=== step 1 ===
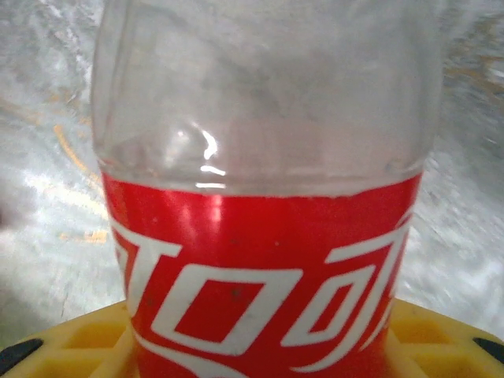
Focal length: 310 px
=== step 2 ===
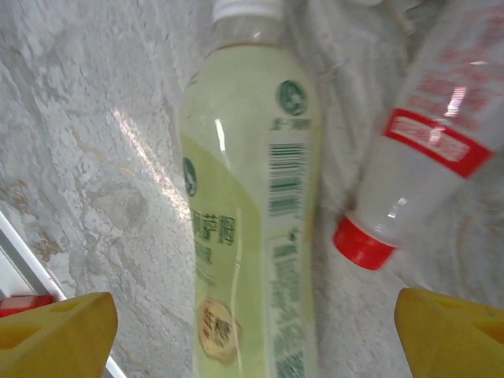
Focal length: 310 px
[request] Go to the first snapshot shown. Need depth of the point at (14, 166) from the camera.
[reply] roughly 12.9 cm
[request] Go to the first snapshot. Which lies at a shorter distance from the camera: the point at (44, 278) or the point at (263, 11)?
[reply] the point at (263, 11)
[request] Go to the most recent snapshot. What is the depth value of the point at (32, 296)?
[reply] roughly 20.5 cm
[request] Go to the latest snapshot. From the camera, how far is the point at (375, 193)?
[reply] roughly 14.5 cm
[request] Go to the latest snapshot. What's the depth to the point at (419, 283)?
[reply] roughly 18.0 cm
